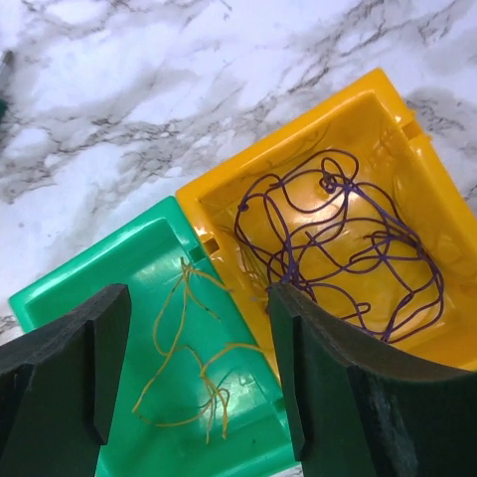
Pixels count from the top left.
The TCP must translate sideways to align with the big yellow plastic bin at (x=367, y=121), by 0.09 meters to the right.
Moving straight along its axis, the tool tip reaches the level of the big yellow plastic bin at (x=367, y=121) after 0.10 meters.
